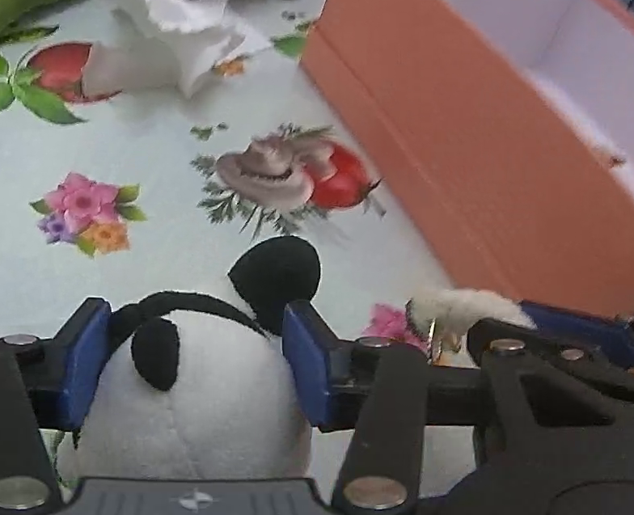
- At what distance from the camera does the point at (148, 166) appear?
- 33.1 centimetres
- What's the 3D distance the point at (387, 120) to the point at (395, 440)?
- 32.7 centimetres
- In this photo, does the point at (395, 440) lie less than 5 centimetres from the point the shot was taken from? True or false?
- false
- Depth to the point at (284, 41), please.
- 46.7 centimetres
